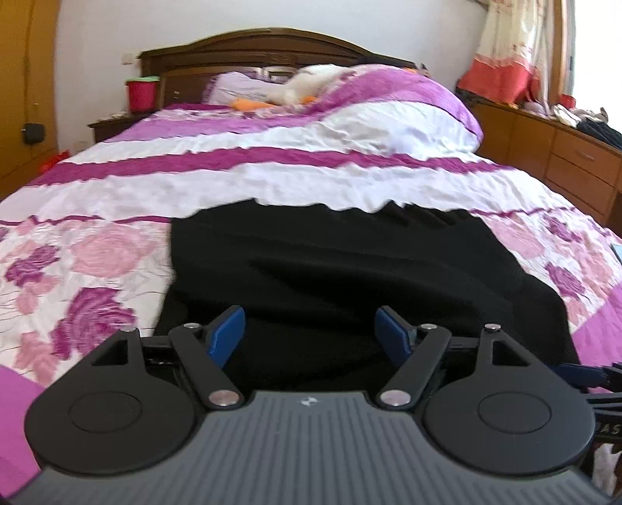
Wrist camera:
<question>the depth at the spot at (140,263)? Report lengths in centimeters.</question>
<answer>About 27.7 cm.</answer>
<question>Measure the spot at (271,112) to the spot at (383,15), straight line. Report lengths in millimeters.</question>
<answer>Around 1448 mm.</answer>
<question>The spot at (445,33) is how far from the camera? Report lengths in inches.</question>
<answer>Maybe 72.0 in.</answer>
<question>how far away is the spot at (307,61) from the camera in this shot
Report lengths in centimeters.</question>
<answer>185.6 cm.</answer>
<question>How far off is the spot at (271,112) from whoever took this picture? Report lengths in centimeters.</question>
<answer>Roughly 134.5 cm.</answer>
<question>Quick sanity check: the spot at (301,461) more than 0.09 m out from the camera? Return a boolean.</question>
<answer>false</answer>
